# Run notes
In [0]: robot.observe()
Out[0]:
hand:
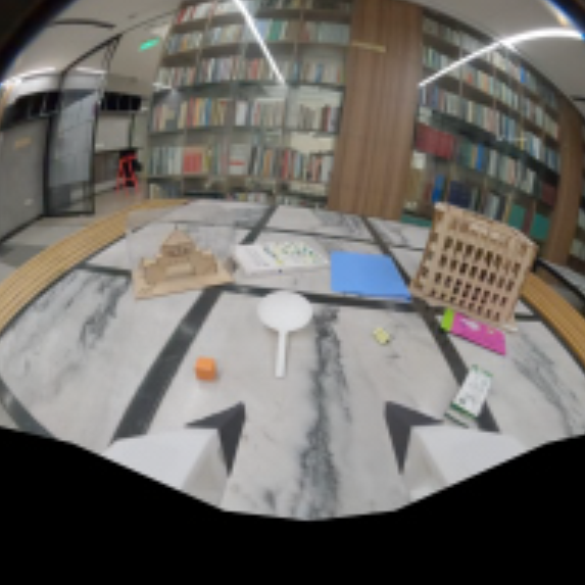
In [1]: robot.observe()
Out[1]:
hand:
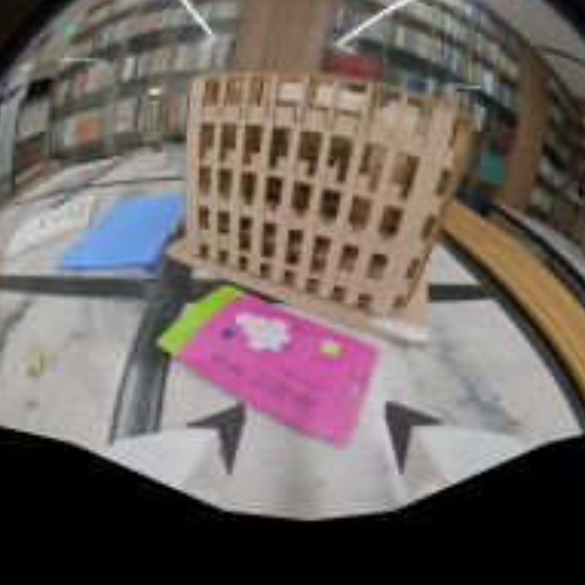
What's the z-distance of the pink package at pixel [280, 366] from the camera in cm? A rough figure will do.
25 centimetres
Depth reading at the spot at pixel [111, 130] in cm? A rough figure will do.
150 centimetres
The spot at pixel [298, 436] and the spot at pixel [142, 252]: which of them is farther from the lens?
the spot at pixel [142, 252]
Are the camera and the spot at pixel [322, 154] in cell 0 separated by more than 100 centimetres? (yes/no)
yes
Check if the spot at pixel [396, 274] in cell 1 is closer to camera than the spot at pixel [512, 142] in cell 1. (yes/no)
yes
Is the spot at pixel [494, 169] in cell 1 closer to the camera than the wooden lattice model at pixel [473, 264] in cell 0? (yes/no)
no
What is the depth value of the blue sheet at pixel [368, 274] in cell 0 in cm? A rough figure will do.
84 centimetres
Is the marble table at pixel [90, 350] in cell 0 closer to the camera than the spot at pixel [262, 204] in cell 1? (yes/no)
no
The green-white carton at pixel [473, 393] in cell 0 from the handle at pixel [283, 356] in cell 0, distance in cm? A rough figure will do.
35 centimetres
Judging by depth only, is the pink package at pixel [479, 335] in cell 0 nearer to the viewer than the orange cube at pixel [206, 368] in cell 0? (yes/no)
no
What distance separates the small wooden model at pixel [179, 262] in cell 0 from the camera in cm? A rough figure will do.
69 centimetres
